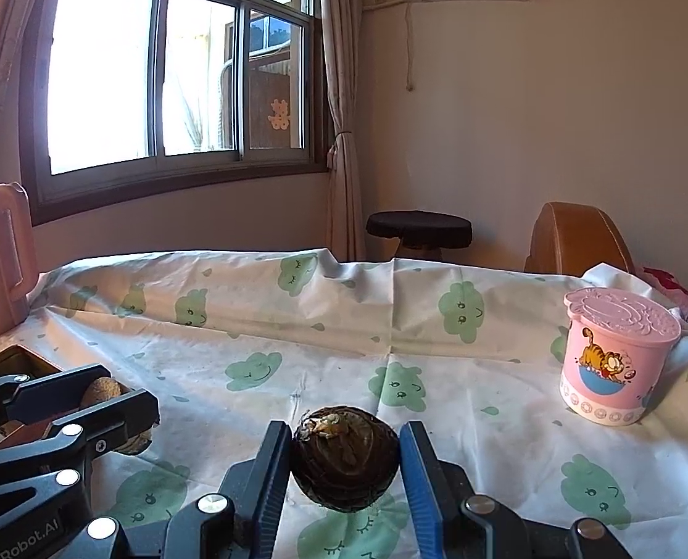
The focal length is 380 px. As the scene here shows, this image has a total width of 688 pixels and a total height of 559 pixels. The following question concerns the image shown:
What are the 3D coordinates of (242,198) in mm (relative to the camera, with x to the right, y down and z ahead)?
(-486, -400, 1773)

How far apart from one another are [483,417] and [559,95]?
2.31 m

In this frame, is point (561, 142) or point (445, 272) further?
point (561, 142)

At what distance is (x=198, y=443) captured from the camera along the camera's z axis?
0.710ft

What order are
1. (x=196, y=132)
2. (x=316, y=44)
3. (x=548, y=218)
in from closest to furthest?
(x=548, y=218), (x=196, y=132), (x=316, y=44)

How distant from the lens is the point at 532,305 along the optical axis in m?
0.34

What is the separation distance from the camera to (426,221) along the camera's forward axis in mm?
2044

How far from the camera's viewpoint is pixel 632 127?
5.312 ft

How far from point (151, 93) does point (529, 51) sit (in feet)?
6.77

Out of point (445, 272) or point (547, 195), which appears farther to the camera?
point (547, 195)

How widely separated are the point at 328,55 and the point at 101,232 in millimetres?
1655

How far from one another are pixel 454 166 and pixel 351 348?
2.20 m

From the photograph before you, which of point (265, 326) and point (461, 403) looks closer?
point (461, 403)

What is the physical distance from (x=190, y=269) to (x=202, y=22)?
172.0 cm

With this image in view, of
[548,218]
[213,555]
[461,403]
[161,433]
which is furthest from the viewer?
[548,218]

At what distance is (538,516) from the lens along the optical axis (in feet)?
0.51

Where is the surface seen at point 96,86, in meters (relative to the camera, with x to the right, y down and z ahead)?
(-0.937, -0.791, 1.097)

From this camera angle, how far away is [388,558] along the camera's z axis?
13.9 cm

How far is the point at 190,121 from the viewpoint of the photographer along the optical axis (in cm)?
156.7

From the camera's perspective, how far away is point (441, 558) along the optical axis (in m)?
0.06

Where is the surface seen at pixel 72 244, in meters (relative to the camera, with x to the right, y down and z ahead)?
(-0.933, -0.156, 1.065)

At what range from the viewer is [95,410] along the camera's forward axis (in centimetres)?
11.2

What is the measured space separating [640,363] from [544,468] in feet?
0.34
